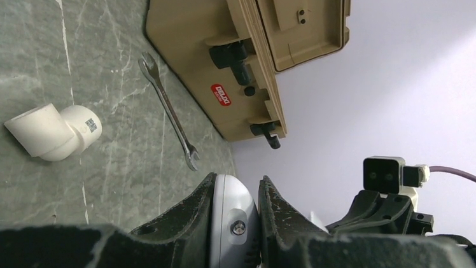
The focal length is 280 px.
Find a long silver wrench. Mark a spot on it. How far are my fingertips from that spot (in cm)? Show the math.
Where the fingertips would meet: at (241, 179), depth: about 14.9 cm
Long silver wrench: at (147, 62), depth: about 44.3 cm
Ahead = object depth - fingertip depth = 44.3 - 14.9 = 29.4 cm
Right of the fingertips: about -16.4 cm
Down from the fingertips: about -15.5 cm
Distance = sqrt(ahead^2 + right^2 + down^2) = sqrt(29.4^2 + (-16.4)^2 + (-15.5)^2) = 37.1 cm
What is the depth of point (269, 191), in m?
0.118
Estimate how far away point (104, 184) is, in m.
0.293
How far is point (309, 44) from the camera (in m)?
0.830
